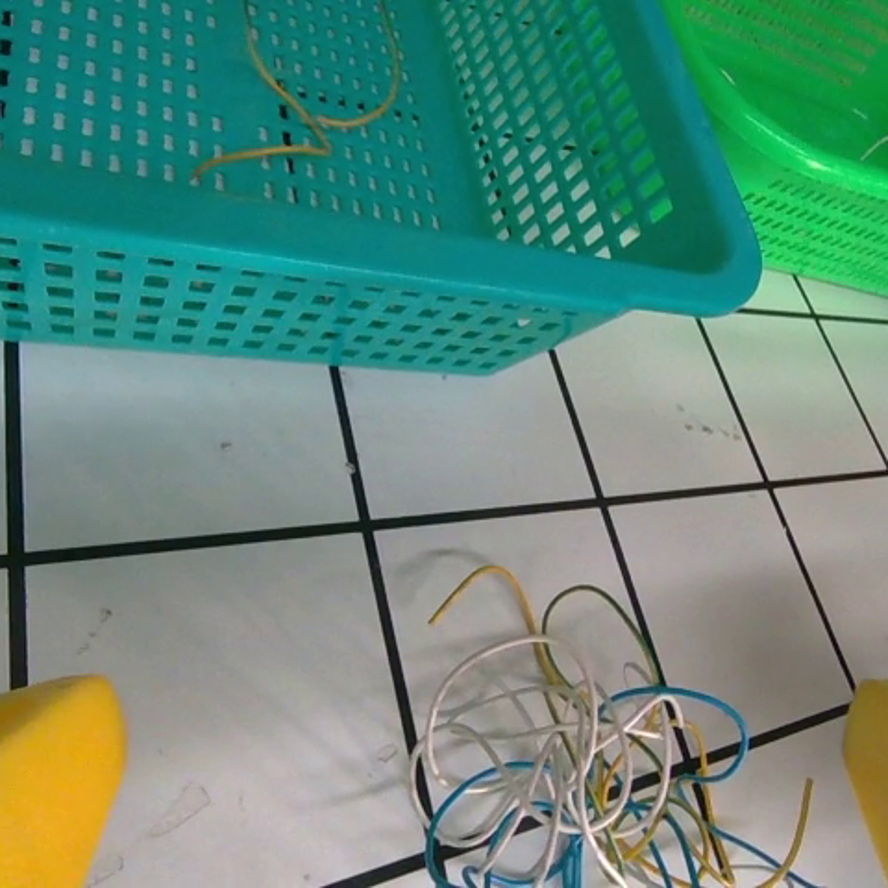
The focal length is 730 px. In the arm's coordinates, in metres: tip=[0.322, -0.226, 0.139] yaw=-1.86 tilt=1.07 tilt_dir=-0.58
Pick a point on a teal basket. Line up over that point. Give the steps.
Teal basket: pixel (539, 193)
Going straight down, the gripper lands at: (257, 799)
Gap right in the picture ≈ 0.067 m
Gap up in the picture ≈ 0.216 m
Picture right, in the arm's axes = (cos(yaw), sin(yaw)) = (cos(-1.86), sin(-1.86)) = (-0.285, -0.958)
Picture up, in the arm's axes = (-sin(yaw), cos(yaw)) = (0.958, -0.285)
Move = gap right × picture right + gap up × picture up = 0.067 × (-0.285, -0.958) + 0.216 × (0.958, -0.285) = (0.188, -0.126) m
New position = tip + move = (0.322, -0.226) + (0.188, -0.126) = (0.510, -0.352) m
Length of the move = √(0.188² + (-0.126)²) = 0.226 m
Lined up to begin with (within 0.02 m)? 0.226 ≥ 0.02, so no
